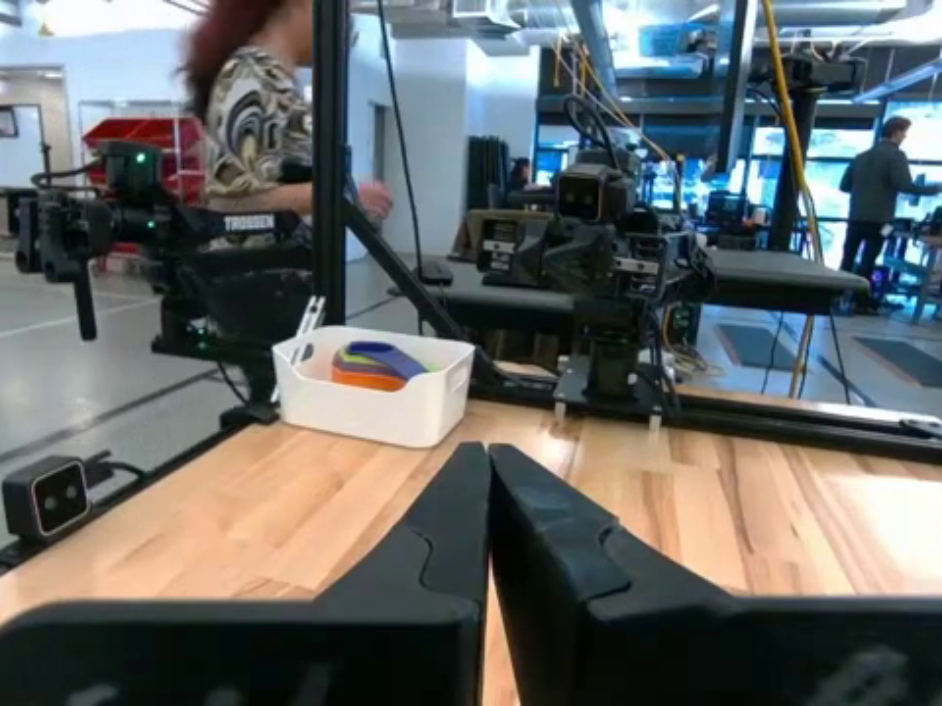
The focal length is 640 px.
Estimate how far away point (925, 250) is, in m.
5.122
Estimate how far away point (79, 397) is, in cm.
305.5
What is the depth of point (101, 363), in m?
3.568
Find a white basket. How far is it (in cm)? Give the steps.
Pixel: (409, 418)
Edge pixels: (277, 373), (466, 398)
Apparent span = √((466 - 277)² + (398 - 373)²) = 191 px
True span ≈ 20.0 cm
Distance = focal length × true span / apparent span = 640 × 20.0 / 191 = 67.0 cm
